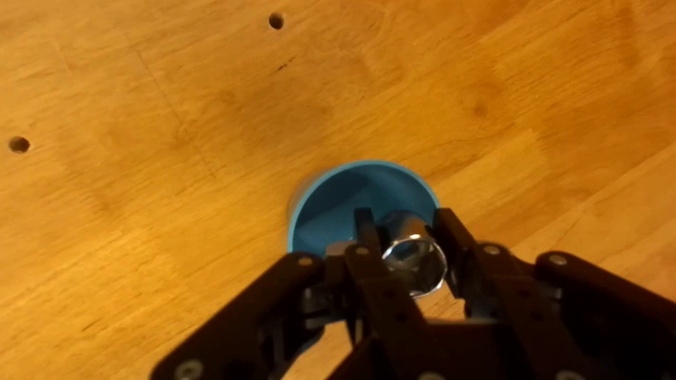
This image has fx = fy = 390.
Straight-line distance, the spot at pixel (28, 81) to the spot at pixel (212, 235) (cm)?
Answer:
13.0cm.
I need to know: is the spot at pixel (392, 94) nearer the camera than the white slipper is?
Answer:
This image doesn't seem to have a white slipper in it.
